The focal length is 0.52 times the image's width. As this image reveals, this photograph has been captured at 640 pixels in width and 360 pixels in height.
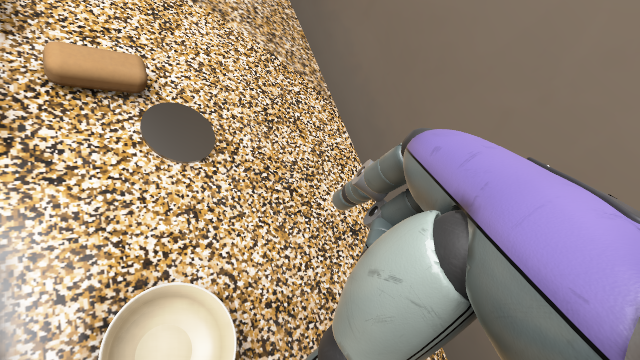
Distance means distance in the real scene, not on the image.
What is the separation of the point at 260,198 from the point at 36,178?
259mm

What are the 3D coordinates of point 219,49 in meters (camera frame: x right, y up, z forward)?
(-0.181, 0.235, 0.614)

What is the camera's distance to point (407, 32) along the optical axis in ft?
2.30

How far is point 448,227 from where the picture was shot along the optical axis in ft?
0.26

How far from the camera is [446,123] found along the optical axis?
25.42 inches

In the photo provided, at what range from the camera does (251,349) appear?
397 mm

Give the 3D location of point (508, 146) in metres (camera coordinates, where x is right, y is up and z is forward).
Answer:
(0.312, 0.055, 0.565)

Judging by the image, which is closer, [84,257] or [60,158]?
[84,257]

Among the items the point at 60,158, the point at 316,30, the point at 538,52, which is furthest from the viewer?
the point at 316,30

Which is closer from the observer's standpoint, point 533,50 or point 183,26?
point 533,50

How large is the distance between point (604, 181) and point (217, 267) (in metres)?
0.54

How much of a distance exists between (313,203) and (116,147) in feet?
0.95

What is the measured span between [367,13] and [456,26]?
23.2 cm

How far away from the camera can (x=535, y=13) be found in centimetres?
52.7

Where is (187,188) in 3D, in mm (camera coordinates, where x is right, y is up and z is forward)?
(-174, -11, 449)

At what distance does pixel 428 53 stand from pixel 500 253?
2.232 feet

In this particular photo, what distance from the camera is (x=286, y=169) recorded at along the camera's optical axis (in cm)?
56.6

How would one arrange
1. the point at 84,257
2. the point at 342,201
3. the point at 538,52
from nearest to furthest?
the point at 342,201 → the point at 84,257 → the point at 538,52

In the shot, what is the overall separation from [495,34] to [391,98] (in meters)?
0.23

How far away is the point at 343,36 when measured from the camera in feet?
2.75

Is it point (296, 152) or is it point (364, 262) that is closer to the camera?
point (364, 262)

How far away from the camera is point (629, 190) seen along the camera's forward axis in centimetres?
45.4

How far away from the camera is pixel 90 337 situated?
32.0 centimetres
